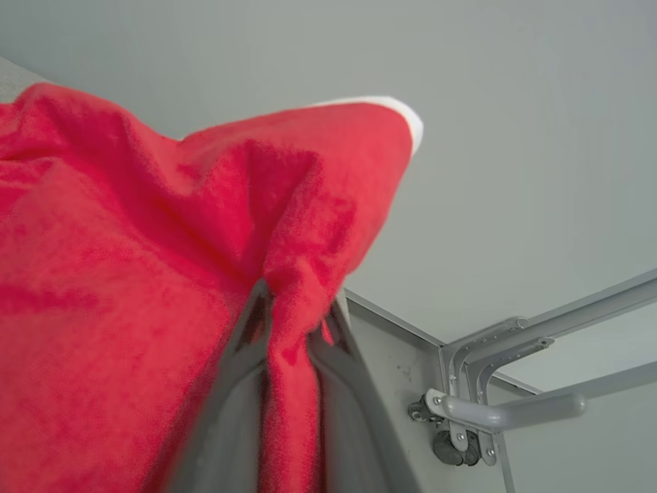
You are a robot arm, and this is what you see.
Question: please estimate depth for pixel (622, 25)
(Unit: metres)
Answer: 0.437 metres or so.

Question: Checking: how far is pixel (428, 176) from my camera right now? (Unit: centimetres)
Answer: About 60.8 centimetres.

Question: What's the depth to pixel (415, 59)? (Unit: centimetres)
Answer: 48.3 centimetres, roughly.

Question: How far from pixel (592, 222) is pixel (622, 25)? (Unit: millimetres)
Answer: About 286 millimetres.

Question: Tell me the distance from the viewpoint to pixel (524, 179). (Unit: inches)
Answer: It's roughly 23.7 inches from the lens.

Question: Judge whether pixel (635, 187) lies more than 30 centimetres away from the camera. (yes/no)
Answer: Yes

